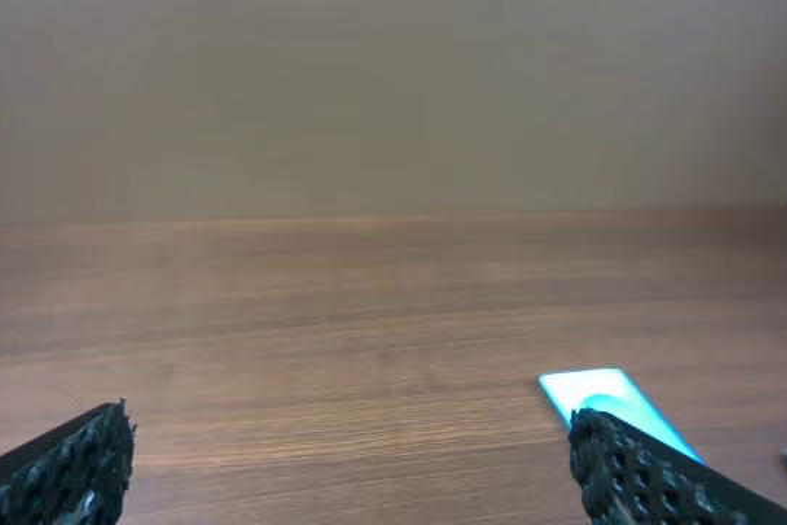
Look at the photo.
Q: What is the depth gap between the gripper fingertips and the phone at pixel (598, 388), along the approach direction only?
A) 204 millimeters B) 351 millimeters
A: A
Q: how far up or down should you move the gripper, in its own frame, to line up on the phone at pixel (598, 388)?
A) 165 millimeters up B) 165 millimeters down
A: B
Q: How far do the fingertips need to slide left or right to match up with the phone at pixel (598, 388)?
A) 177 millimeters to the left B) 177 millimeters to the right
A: B
